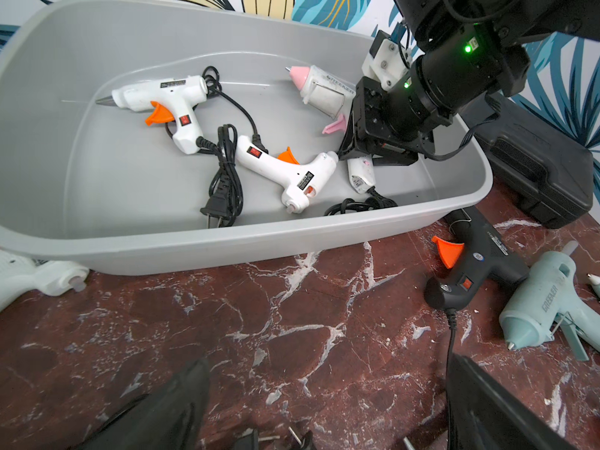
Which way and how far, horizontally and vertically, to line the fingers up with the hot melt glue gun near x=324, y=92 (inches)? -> 0.2 to the left and 3.2 up
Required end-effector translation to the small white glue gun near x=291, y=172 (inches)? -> 1.7 to the left, 0.1 up and 9.1 forward
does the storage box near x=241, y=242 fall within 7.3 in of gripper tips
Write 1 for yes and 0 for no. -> 1
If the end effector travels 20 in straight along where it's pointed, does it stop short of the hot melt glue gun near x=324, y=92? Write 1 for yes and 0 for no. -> 0
